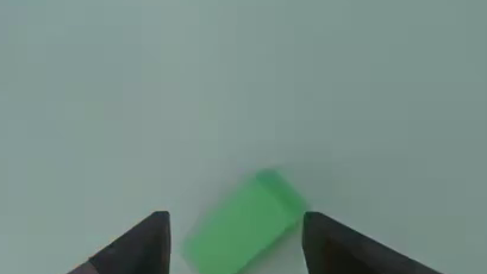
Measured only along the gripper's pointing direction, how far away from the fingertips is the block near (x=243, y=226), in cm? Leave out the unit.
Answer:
6.7
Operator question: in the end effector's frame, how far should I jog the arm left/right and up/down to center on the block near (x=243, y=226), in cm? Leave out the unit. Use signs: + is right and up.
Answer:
[0.9, -3.5]
